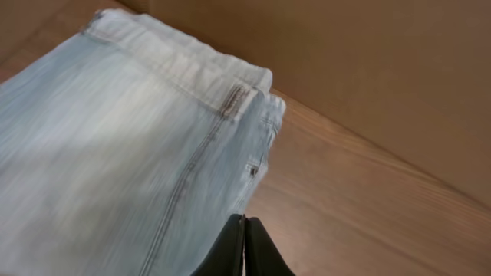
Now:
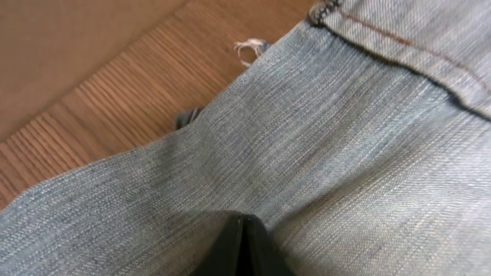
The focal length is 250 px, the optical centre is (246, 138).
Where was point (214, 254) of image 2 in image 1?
on the gripper
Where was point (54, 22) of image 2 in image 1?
out of view
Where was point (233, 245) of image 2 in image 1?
on the gripper
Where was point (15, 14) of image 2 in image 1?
out of view
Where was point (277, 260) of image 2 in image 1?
on the gripper
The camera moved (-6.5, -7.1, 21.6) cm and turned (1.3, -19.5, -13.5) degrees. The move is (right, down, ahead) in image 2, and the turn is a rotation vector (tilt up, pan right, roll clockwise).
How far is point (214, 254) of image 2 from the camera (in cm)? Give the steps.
Same point in image 1: it moves with the camera, so can't triangulate
Depth by eye ≈ 6.3 cm
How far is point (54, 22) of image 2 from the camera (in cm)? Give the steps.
Same point in image 1: out of view, so can't triangulate
Depth by eye ≈ 14.9 cm
